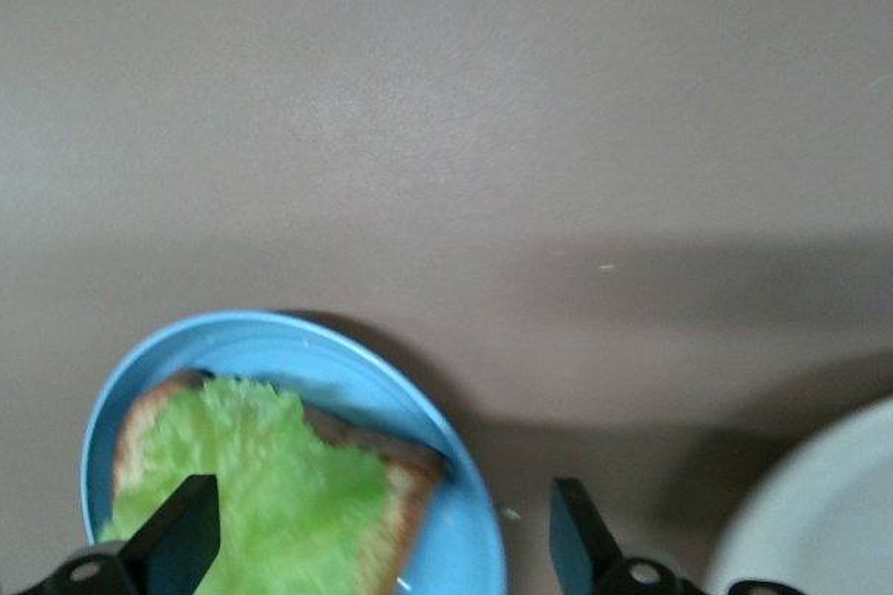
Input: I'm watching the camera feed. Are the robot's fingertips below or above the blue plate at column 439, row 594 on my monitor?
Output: above
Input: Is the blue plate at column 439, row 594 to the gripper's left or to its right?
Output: right
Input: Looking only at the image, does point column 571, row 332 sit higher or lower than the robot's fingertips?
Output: higher
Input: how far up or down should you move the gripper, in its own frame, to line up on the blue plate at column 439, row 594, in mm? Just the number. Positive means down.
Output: 93
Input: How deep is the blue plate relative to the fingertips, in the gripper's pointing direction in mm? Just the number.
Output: 84
